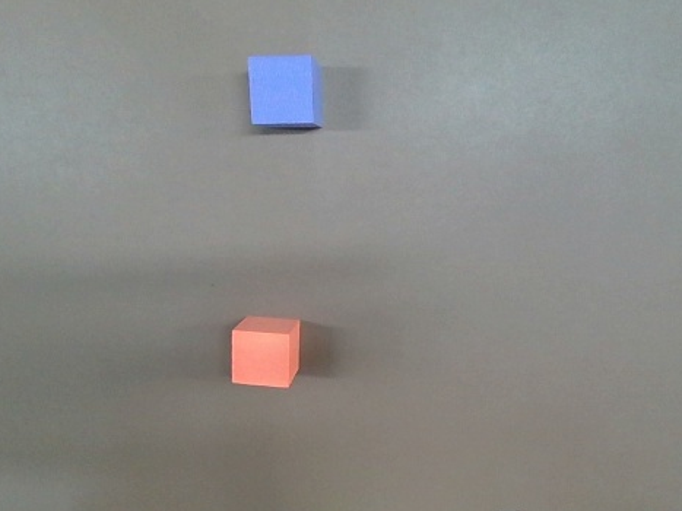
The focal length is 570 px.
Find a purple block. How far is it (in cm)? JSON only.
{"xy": [285, 91], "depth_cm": 52.6}
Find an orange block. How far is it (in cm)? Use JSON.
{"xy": [265, 354], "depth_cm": 60.0}
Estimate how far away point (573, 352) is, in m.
0.641
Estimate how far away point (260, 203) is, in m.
0.618
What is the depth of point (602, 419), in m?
0.660
